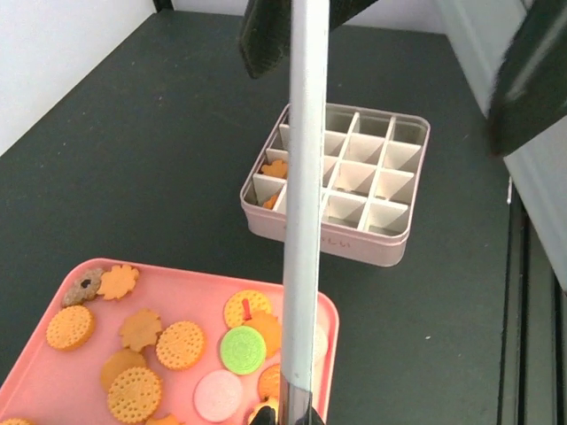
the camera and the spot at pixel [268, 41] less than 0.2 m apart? yes
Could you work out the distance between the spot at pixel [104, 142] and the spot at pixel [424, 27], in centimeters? about 58.9 cm
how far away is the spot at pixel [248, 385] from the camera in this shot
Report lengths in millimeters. about 351 mm
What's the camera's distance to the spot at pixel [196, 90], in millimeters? about 635 mm
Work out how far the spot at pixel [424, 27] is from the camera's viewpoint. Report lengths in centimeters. about 70.0 cm
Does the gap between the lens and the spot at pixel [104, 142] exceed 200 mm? yes
